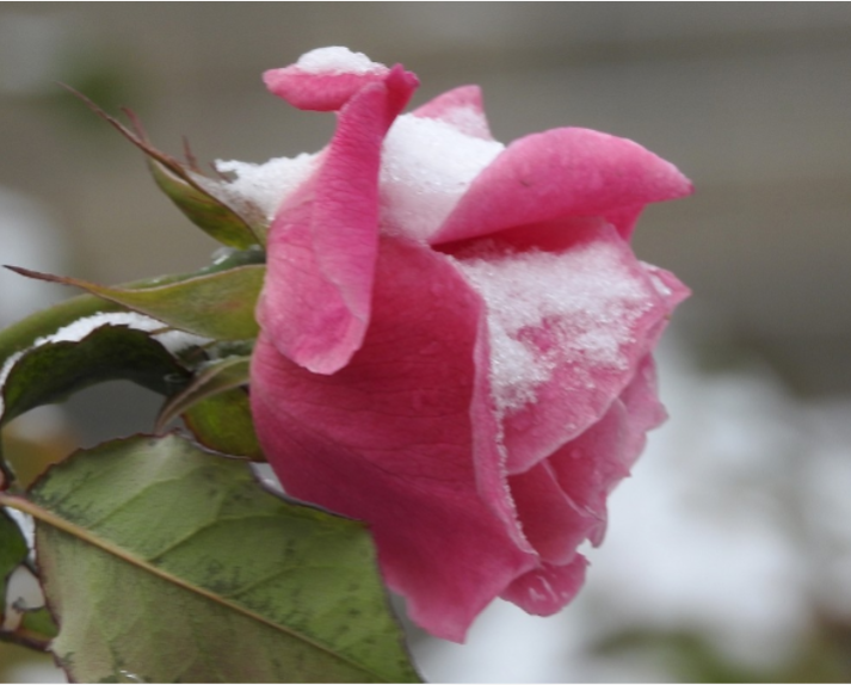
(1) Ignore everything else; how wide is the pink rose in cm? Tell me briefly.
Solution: My estimate is 4.6 cm.
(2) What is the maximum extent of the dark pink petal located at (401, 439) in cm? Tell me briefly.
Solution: Around 4.3 cm, longest side.
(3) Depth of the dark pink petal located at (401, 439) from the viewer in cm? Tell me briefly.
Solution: 15.2 cm, roughly.
